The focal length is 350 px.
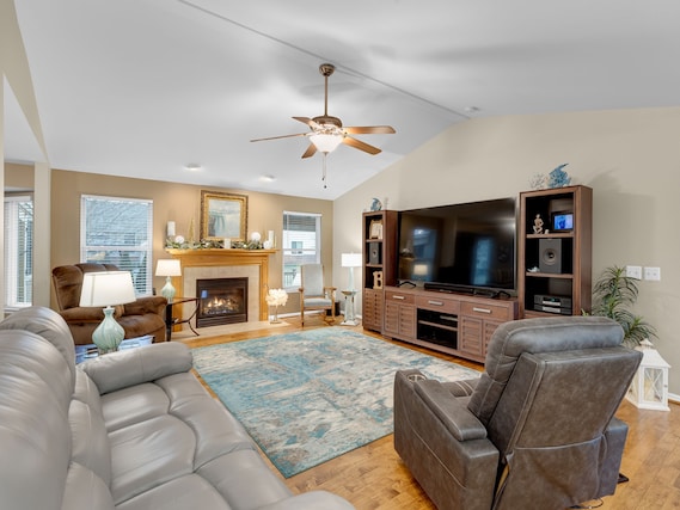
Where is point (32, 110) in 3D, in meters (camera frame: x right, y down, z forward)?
(-2.77, -1.31, 3.28)

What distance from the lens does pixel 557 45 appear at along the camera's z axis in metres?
2.27

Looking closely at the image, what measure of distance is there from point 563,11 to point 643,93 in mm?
1502

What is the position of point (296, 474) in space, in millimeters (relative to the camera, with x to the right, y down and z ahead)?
(-248, 1289, 2062)

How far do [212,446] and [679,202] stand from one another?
3.94 meters

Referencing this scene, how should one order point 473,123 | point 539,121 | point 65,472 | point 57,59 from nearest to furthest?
point 65,472, point 57,59, point 539,121, point 473,123

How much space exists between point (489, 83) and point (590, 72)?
784 millimetres

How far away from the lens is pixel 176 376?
2.34 m

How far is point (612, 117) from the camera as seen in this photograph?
129 inches

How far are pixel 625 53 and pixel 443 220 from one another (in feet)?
8.68

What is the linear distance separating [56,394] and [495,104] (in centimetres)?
413

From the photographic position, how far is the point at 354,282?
6740 millimetres

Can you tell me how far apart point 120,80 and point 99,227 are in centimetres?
284

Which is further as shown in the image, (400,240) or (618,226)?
(400,240)

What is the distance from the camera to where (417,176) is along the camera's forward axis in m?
5.37

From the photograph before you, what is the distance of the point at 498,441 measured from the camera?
4.89 feet

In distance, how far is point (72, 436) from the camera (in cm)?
118

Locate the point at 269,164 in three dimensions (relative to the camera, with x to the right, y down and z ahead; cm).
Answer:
(-106, -137, 535)

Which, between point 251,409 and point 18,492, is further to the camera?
point 251,409

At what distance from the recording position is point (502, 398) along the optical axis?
4.88ft

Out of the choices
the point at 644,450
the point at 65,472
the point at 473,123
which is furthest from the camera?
the point at 473,123

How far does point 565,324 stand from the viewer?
4.79 ft

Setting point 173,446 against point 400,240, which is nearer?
point 173,446
